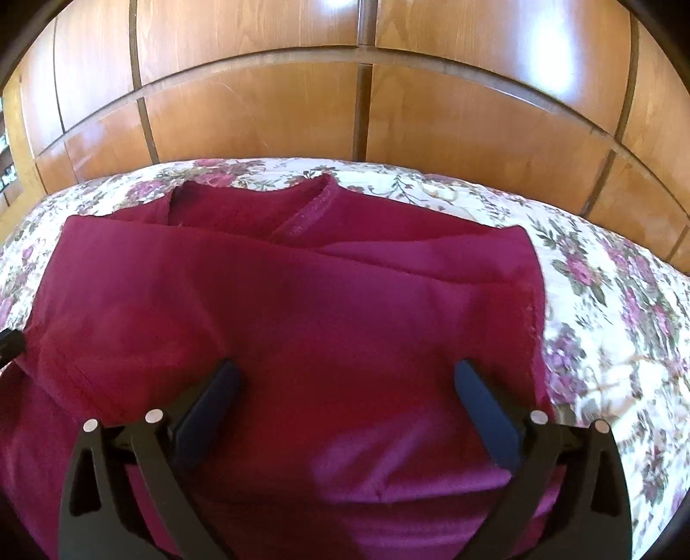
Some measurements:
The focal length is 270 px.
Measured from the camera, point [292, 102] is 289mm away.
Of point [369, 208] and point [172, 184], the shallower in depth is point [369, 208].
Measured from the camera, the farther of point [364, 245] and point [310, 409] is point [364, 245].
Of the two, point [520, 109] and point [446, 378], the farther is point [520, 109].
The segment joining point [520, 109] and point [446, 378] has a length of 350mm.
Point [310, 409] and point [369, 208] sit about 134mm from each other.
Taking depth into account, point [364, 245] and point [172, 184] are 251mm apart.
